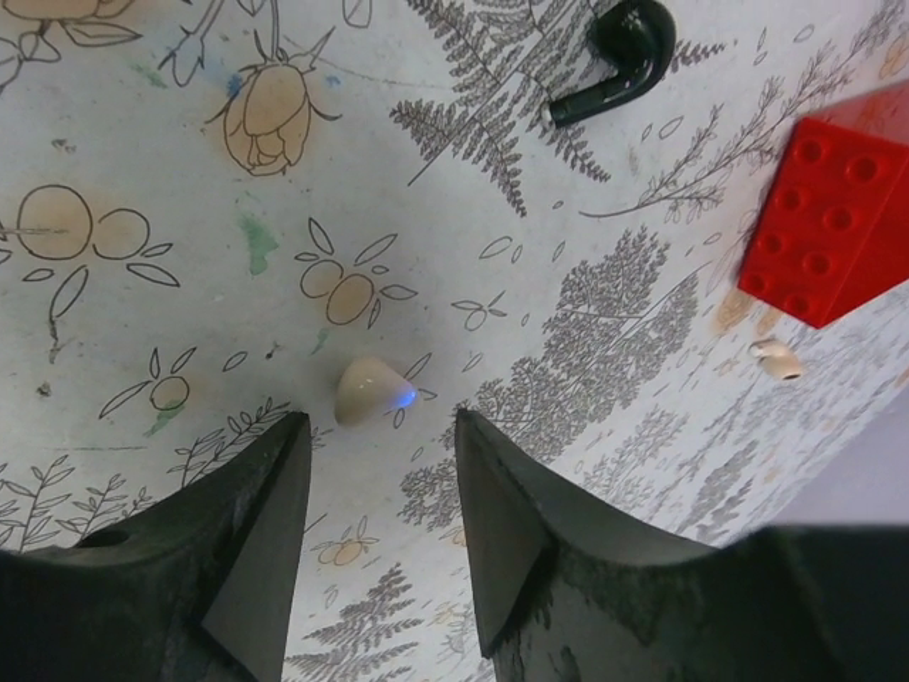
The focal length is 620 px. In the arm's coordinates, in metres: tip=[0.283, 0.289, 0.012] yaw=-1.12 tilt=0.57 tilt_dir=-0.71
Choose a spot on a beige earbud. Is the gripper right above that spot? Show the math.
Beige earbud: at (375, 391)
Spot straight below the gripper: (368, 409)
Offset right in the picture ≈ 0.003 m
Offset up in the picture ≈ 0.005 m
Picture right, in the arm's axes = (cos(yaw), sin(yaw)) = (cos(-1.12), sin(-1.12)) = (0.436, -0.900)
Picture up, in the arm's axes = (-sin(yaw), cos(yaw)) = (0.900, 0.436)
Move = offset right × picture right + offset up × picture up = 0.003 × (0.436, -0.900) + 0.005 × (0.900, 0.436) = (0.006, -0.001) m
Target = tip + move = (0.283, 0.289) + (0.006, -0.001) = (0.289, 0.288) m
Distance to move = √(0.006² + (-0.001)²) = 0.006 m
Lined up (within 0.02 m)? 0.006 < 0.02, so yes
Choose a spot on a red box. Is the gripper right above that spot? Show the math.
Red box: at (872, 202)
Spot straight below the gripper: (368, 409)
Offset right in the picture ≈ 0.158 m
Offset up in the picture ≈ 0.028 m
Picture right, in the arm's axes = (cos(yaw), sin(yaw)) = (cos(-1.12), sin(-1.12)) = (0.436, -0.900)
Picture up, in the arm's axes = (-sin(yaw), cos(yaw)) = (0.900, 0.436)
Move = offset right × picture right + offset up × picture up = 0.158 × (0.436, -0.900) + 0.028 × (0.900, 0.436) = (0.094, -0.130) m
Target = tip + move = (0.283, 0.289) + (0.094, -0.130) = (0.377, 0.159) m
Distance to move = √(0.094² + (-0.130)²) = 0.160 m
Lined up (within 0.02 m)? 0.160 ≥ 0.02, so no
